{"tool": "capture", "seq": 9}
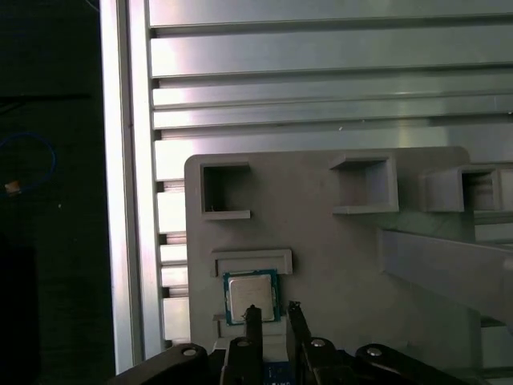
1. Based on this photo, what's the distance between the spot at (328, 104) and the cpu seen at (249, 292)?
about 0.154 m
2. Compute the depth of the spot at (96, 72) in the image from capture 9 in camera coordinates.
about 1.100 m
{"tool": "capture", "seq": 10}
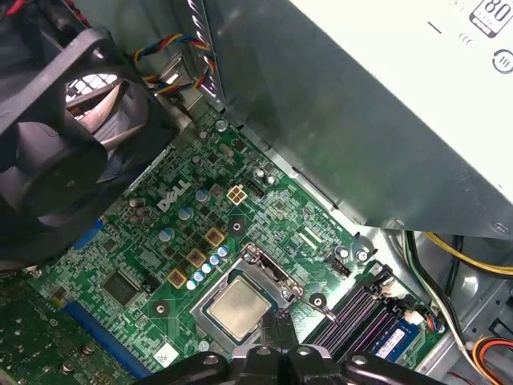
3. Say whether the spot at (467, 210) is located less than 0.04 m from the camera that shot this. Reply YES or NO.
NO
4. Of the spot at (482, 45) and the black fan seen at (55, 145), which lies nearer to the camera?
the spot at (482, 45)
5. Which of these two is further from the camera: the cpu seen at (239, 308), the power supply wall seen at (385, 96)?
the cpu
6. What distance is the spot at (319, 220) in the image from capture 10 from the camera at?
about 0.221 m
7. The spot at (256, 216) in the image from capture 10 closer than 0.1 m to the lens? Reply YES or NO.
NO
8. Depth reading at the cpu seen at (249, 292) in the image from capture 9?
about 0.219 m
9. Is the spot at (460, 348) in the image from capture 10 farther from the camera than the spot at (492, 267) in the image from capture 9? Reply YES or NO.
YES
